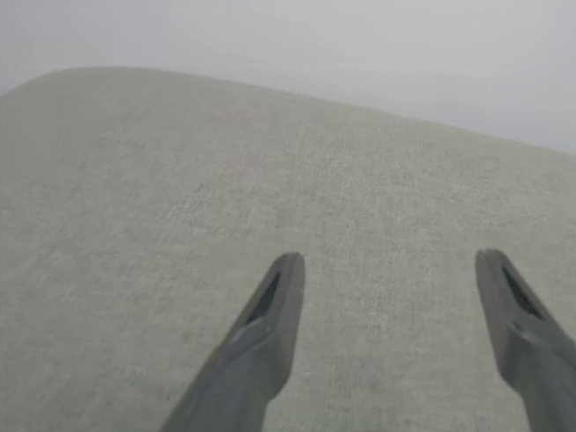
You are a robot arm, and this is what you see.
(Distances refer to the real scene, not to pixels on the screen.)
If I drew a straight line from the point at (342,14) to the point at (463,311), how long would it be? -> I get 40.2 centimetres.
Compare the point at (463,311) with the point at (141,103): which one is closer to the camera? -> The point at (463,311) is closer.
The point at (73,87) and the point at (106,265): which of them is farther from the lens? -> The point at (73,87), I'd say.
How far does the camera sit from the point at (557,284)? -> 21.1 centimetres from the camera.
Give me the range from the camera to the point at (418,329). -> It's about 19.7 centimetres away.
